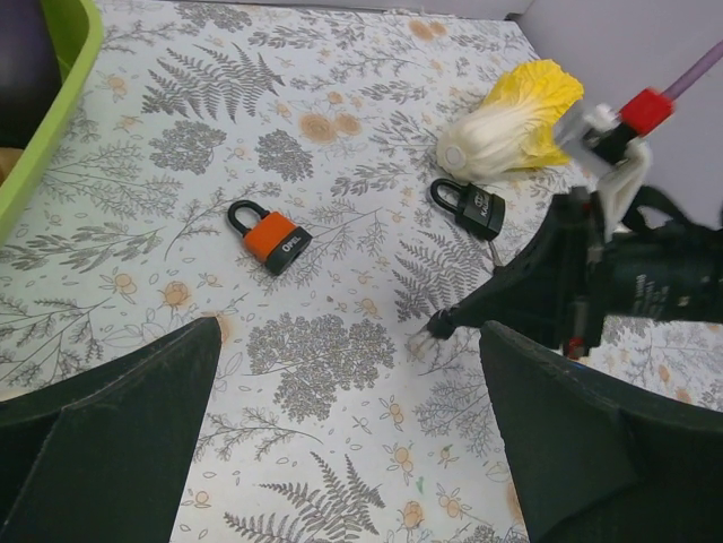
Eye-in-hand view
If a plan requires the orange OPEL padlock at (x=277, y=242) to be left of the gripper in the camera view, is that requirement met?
yes

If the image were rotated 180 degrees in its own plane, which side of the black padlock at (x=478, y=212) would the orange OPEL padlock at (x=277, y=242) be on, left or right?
right

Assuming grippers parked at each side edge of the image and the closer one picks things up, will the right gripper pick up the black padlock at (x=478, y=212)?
yes

